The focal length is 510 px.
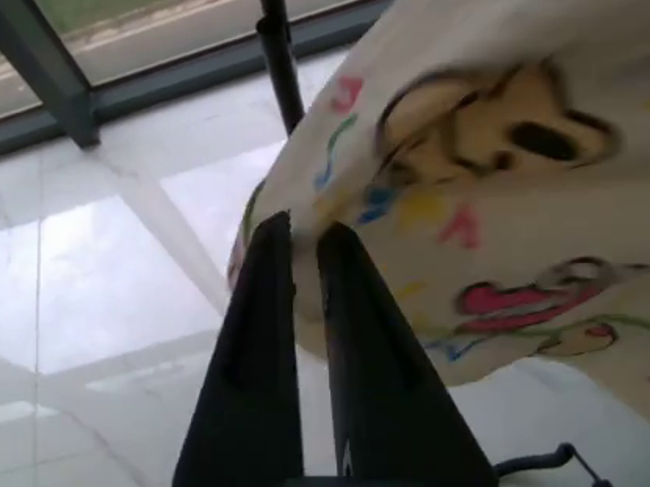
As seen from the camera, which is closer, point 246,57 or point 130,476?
point 130,476

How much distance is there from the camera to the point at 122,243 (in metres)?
0.938

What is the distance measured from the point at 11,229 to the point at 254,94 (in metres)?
0.579

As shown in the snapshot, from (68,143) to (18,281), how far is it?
13.10 inches

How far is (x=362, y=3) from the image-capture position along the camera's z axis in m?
1.113

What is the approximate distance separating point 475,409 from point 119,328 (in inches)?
23.76

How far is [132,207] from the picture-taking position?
974 mm

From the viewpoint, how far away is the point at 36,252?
37.23 inches

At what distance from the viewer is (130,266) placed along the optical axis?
0.913 meters

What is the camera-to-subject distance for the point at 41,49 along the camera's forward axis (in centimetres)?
88.6

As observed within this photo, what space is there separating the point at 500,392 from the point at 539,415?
0.061 metres

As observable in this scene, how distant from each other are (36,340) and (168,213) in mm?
332

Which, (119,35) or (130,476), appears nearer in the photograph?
(130,476)

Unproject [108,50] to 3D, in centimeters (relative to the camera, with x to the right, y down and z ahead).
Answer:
(-47.0, -42.0, 106.1)

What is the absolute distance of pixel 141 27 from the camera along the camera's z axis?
104.9 cm

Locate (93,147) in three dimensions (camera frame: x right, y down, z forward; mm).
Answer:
(-502, -207, 1051)

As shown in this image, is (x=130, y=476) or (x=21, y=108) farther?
(x=21, y=108)

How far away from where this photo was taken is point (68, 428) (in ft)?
2.583

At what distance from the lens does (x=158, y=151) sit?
103.2 cm

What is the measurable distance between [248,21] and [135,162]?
39.9cm

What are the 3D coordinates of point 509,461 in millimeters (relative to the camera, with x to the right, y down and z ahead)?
(271, 326, 800)
